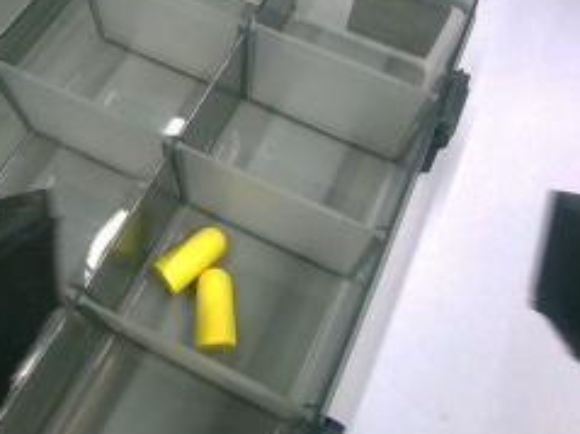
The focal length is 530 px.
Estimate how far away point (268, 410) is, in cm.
15.6
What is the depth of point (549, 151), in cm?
20.3
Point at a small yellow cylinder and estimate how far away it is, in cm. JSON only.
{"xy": [217, 301], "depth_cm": 15.8}
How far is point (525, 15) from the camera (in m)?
0.233
